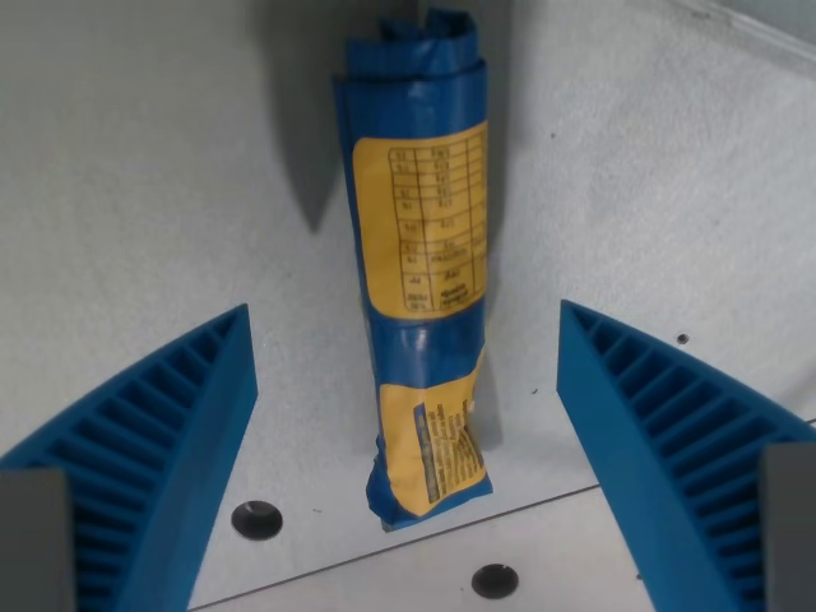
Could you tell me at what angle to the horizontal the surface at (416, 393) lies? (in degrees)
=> 8
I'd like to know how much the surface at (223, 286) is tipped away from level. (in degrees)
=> 0
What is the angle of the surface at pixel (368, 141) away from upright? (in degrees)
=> 52
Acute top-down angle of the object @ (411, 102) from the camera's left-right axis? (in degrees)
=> 86
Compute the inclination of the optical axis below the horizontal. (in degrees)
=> 62
